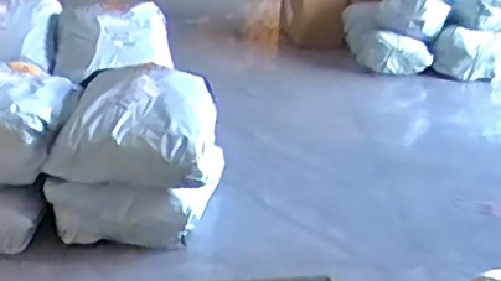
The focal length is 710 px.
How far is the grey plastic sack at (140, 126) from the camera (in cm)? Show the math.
Edge pixels: (53, 143), (215, 143)
Physical span ≈ 35.5 cm
Apparent span = 215 - 53 = 162 px
Distance from the camera = focal length × physical span / apparent span = 710 × 35.5 / 162 = 155.6 cm
